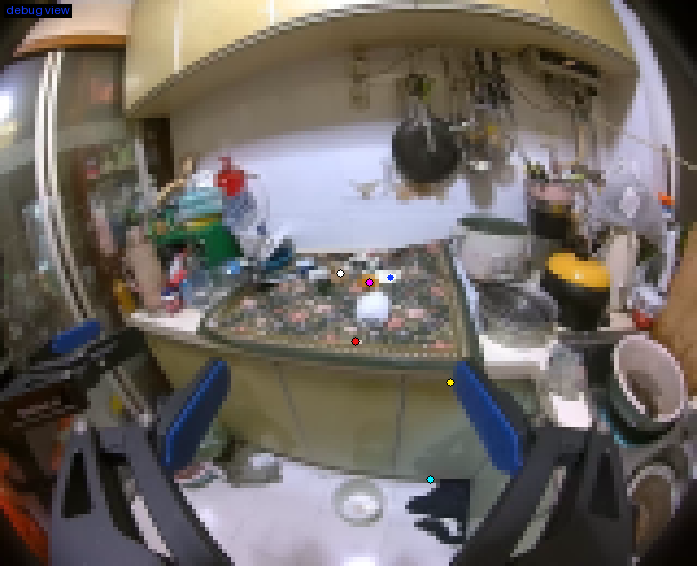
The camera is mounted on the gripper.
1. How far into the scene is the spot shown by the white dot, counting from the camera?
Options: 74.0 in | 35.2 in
35.2 in
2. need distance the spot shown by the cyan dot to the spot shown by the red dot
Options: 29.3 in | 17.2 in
29.3 in
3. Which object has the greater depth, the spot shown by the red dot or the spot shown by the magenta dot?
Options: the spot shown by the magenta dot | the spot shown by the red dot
the spot shown by the magenta dot
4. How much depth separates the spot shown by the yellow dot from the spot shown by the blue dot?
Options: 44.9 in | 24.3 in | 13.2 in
13.2 in
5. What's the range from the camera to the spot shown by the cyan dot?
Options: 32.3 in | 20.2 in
32.3 in
